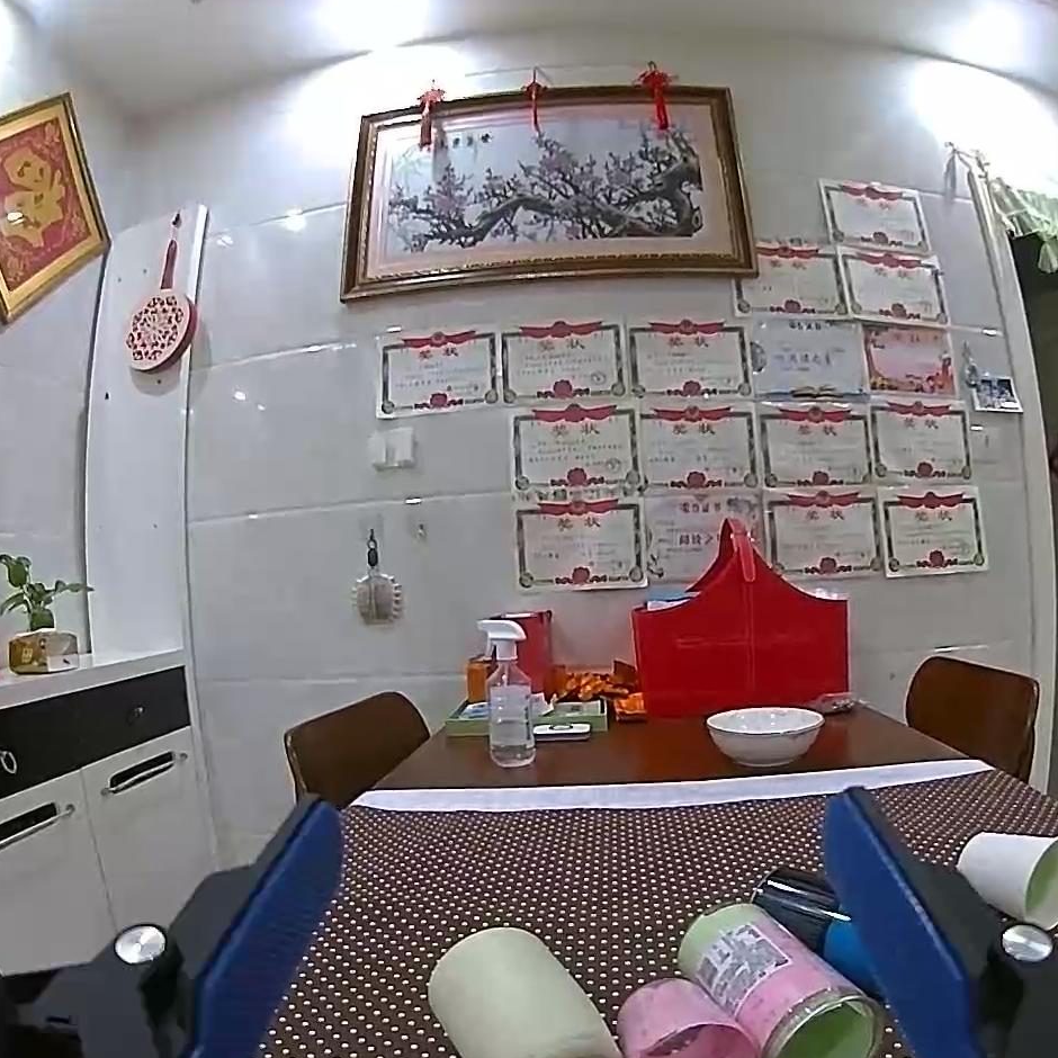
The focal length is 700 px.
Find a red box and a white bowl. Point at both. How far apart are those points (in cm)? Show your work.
Red box: at (743, 646), depth ≈ 129.0 cm
White bowl: at (765, 736), depth ≈ 90.8 cm
Gap across the image ≈ 12.1 cm
Depth gap = 129.0 - 90.8 = 38.2 cm
Straight-line distance = √(gap across the image² + depth gap²) = √(12.1² + 38.2²) = 40.1 cm
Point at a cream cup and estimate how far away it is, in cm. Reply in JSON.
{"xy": [523, 1029], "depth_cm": 29.0}
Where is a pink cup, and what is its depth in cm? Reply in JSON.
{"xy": [687, 1057], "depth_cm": 28.2}
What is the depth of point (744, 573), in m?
1.270
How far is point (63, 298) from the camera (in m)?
1.351
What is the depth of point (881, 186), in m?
1.421
